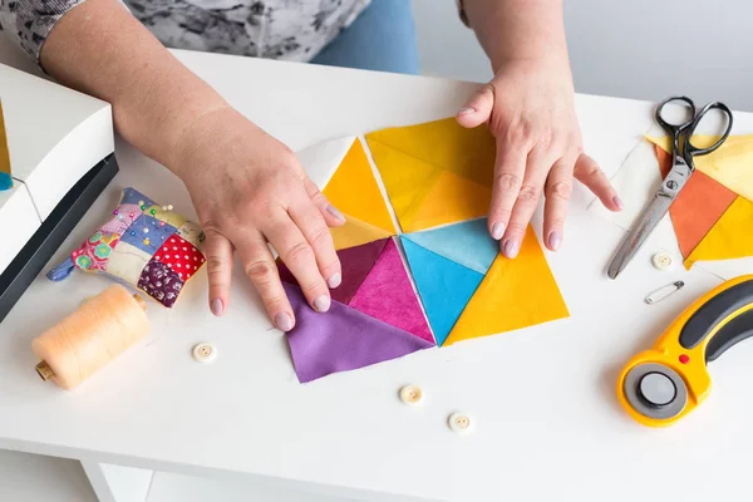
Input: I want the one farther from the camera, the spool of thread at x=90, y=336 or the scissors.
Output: the scissors
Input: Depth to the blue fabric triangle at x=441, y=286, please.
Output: 1002 millimetres
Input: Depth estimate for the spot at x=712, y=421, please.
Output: 936 millimetres
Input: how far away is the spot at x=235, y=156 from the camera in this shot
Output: 1025 millimetres
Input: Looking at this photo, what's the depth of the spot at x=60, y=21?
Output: 1054 millimetres
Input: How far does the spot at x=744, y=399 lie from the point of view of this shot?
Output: 948 millimetres
